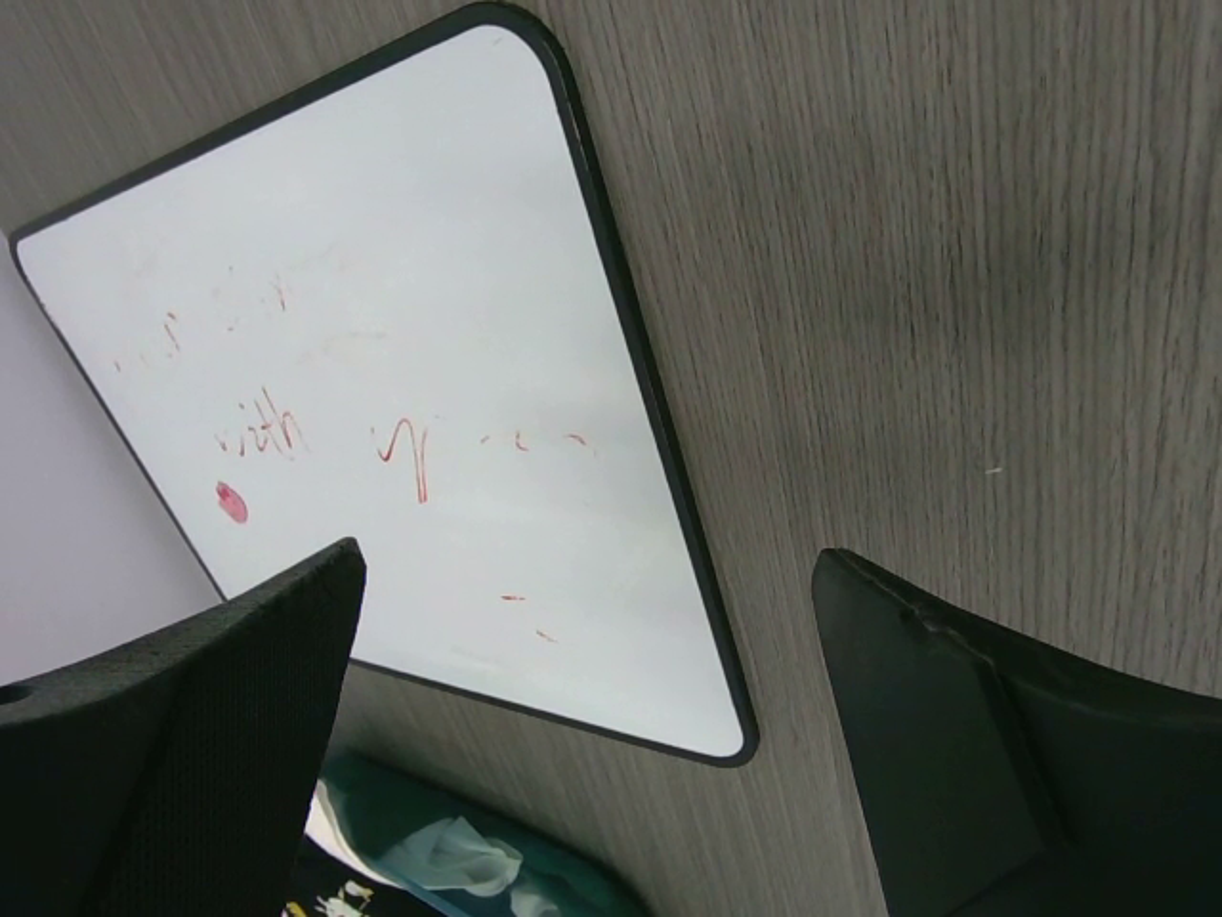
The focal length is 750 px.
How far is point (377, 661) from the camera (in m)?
0.462
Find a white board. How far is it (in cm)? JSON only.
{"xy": [350, 319], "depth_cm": 30.3}
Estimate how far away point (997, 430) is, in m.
0.193
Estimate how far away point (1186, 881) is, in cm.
6.1
